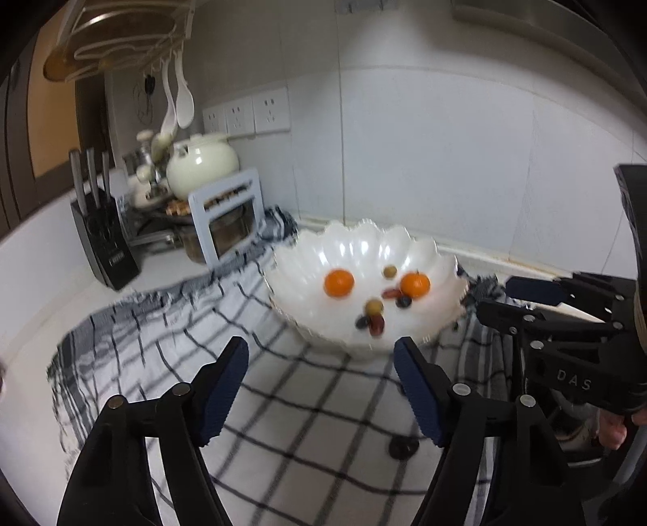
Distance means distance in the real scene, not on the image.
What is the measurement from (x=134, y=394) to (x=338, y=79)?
0.580 meters

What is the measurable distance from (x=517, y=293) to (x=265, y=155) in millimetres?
511

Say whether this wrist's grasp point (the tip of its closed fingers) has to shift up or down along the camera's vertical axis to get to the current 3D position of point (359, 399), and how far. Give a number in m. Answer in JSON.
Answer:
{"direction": "down", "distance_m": 0.102}

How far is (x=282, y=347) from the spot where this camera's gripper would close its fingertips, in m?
0.197

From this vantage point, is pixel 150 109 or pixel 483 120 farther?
pixel 150 109

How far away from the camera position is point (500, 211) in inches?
13.24

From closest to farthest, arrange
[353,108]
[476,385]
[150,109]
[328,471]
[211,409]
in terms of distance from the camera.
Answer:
1. [211,409]
2. [328,471]
3. [476,385]
4. [353,108]
5. [150,109]

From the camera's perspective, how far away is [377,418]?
0.736 ft

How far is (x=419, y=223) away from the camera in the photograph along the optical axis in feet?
1.395

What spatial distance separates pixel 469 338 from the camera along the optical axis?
0.911 feet

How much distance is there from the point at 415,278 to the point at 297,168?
31.5 cm

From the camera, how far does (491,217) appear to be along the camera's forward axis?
351 mm

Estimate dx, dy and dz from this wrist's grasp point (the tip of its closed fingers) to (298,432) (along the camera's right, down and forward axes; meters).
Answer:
(-0.023, 0.127, 0.088)

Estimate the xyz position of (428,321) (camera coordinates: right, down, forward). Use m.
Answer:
(0.146, 0.063, 0.311)

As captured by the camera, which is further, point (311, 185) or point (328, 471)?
point (311, 185)

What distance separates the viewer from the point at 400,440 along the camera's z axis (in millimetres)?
186

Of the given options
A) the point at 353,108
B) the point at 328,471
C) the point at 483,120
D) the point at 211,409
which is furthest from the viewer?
the point at 353,108

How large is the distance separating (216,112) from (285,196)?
0.914ft

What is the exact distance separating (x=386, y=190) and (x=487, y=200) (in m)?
0.184

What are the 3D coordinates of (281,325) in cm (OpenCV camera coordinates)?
(-5.5, 7.1, 34.5)

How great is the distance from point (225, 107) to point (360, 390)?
0.604m

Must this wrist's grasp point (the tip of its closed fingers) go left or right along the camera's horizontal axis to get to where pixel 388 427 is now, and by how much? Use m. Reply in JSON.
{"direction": "right", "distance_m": 0.070}

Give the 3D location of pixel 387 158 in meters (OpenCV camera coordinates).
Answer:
(0.115, -0.201, 0.385)

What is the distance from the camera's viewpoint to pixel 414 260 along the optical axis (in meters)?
0.406

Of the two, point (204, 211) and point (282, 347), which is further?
point (204, 211)

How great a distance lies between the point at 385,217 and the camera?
450mm

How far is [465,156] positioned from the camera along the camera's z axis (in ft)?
1.046
